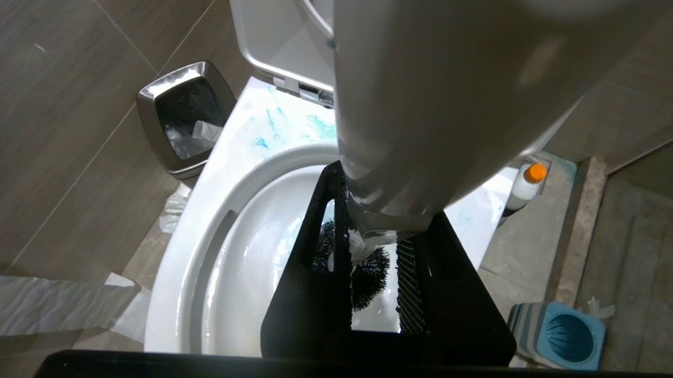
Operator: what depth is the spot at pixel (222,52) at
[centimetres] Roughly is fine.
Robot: Approx. 89 centimetres
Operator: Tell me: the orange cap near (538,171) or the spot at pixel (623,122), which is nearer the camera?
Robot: The orange cap near (538,171)
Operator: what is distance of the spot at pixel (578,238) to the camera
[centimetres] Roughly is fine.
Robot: Approx. 78 centimetres
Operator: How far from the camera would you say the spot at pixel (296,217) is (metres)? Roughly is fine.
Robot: Approx. 0.57 metres
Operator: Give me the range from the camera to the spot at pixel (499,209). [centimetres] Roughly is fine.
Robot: Approx. 43 centimetres
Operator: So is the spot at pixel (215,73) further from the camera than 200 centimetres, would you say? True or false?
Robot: False
